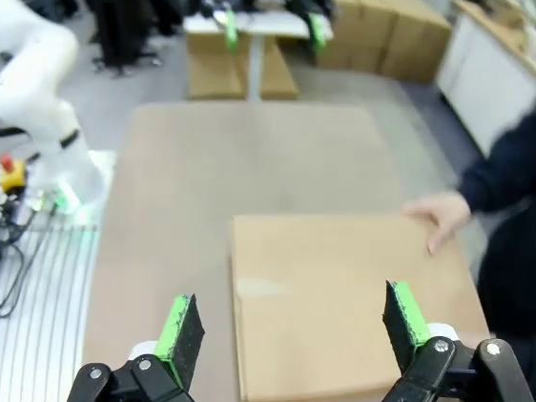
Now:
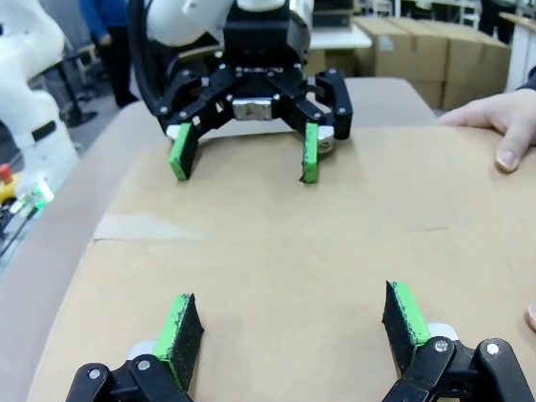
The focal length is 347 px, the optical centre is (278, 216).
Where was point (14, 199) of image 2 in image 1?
[23, 189]
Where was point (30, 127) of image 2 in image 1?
[58, 137]
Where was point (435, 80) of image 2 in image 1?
[376, 48]
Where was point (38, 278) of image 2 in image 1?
[131, 290]
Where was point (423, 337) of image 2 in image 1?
on the gripper
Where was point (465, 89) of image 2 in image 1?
[403, 59]
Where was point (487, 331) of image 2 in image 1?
hidden
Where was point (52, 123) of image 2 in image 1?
[76, 132]
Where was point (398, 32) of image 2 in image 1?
[348, 0]
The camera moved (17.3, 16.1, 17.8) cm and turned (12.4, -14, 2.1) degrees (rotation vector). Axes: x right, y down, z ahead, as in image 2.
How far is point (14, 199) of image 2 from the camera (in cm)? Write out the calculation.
Match in image 1: (23, 189)
Lens distortion: too large to triangulate
Depth by eye: about 67.1 cm
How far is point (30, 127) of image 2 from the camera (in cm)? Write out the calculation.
Match in image 1: (58, 137)
Lens distortion: too large to triangulate
Depth by eye: about 51.4 cm
